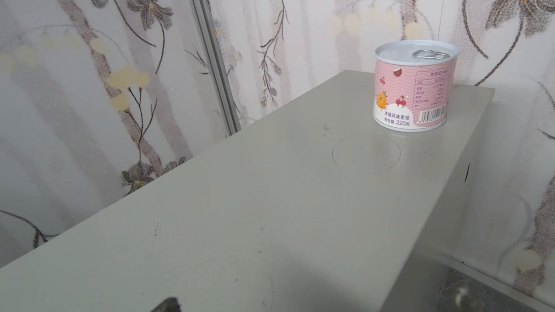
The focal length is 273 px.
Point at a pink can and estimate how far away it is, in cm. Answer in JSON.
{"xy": [413, 93], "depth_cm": 24.4}
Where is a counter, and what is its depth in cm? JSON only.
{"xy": [213, 219], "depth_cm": 19.5}
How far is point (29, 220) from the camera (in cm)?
58.5
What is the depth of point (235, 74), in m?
0.787
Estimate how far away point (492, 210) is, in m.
0.485
